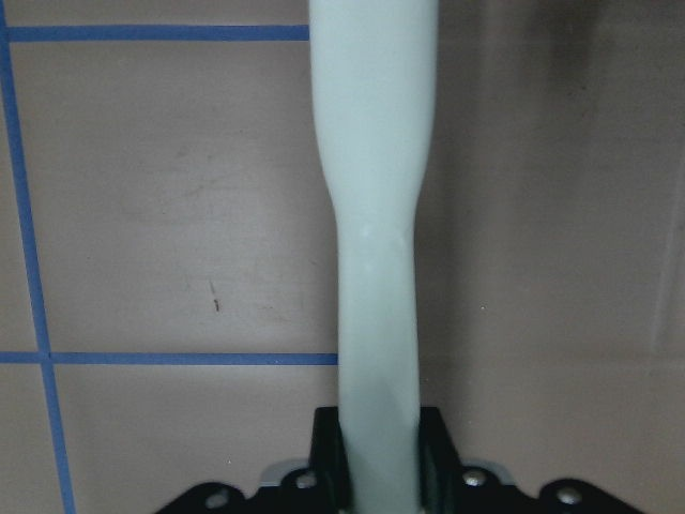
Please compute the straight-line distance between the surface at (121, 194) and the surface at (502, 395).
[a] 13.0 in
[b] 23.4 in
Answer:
[a] 13.0 in
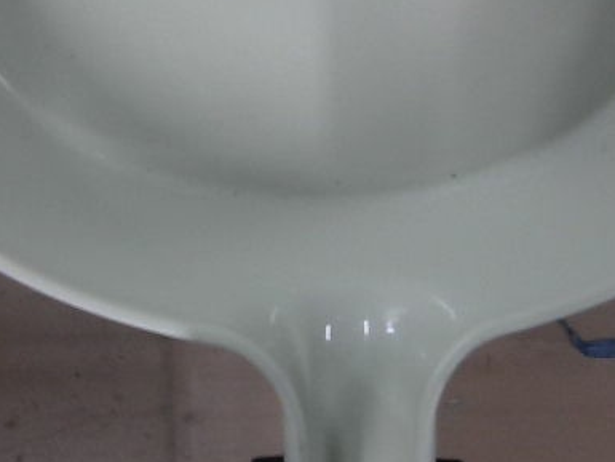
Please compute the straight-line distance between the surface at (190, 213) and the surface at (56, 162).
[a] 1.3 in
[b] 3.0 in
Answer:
[a] 1.3 in
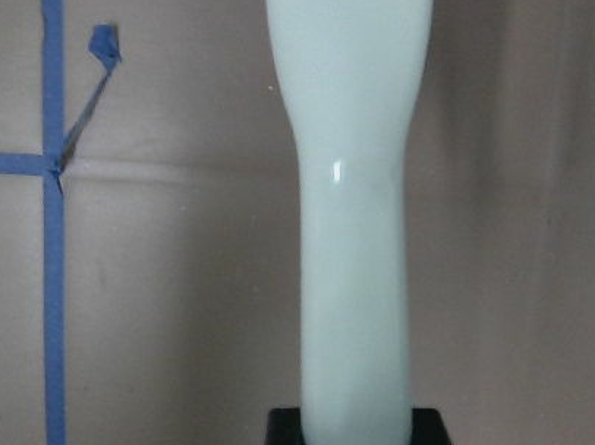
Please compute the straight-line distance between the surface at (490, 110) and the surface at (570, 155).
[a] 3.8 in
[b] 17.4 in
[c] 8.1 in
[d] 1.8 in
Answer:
[d] 1.8 in
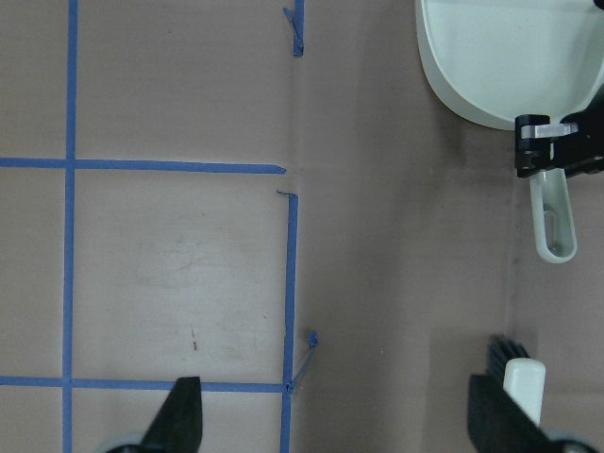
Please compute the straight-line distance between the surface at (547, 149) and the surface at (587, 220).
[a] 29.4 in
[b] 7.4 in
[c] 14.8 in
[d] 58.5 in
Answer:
[b] 7.4 in
